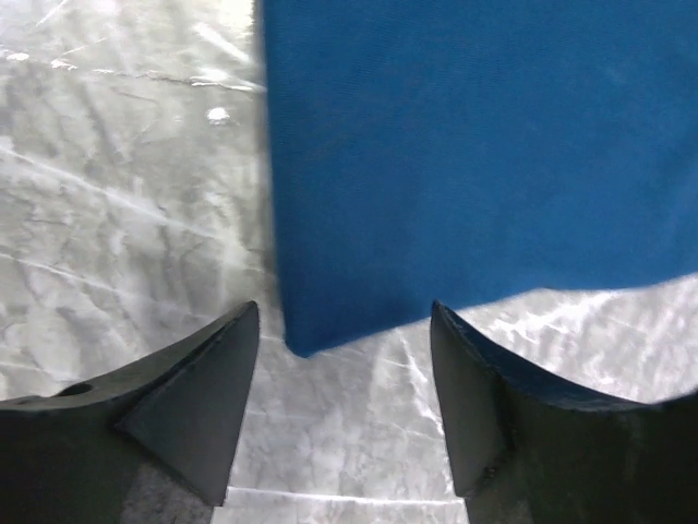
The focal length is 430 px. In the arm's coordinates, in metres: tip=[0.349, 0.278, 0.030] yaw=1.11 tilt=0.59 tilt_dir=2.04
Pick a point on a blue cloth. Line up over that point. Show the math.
Blue cloth: at (476, 152)
Spot straight below the gripper: (330, 296)
Gap right in the picture: about 0.058 m
Gap up in the picture: about 0.049 m
Picture right, in the arm's axes = (cos(yaw), sin(yaw)) = (cos(1.11), sin(1.11)) = (0.445, 0.896)
Picture up, in the arm's axes = (-sin(yaw), cos(yaw)) = (-0.896, 0.445)
Move = gap right * picture right + gap up * picture up = 0.058 * (0.445, 0.896) + 0.049 * (-0.896, 0.445) = (-0.018, 0.074) m
Goal = tip + move = (0.349, 0.278) + (-0.018, 0.074) = (0.331, 0.352) m
Distance to move = sqrt((-0.018)^2 + 0.074^2) = 0.076 m
Lined up before the move (within 0.02 m)? 0.076 >= 0.02, so no
